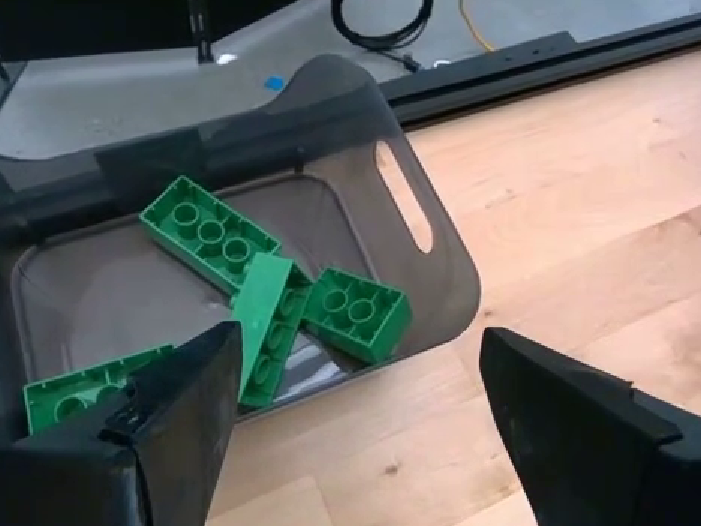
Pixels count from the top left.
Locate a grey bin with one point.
(429, 265)
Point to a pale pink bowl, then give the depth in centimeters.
Can't see any pale pink bowl
